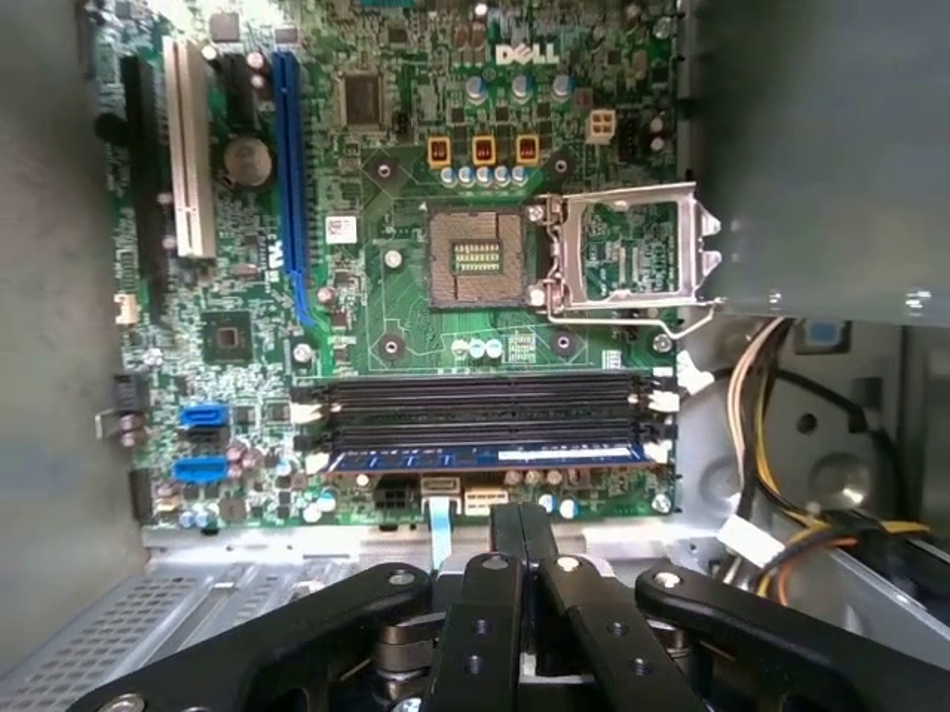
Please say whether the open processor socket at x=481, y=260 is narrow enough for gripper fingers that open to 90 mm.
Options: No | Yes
Yes
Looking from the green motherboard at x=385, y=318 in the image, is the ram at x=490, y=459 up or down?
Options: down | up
down
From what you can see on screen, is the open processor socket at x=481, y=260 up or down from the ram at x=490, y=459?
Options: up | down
up
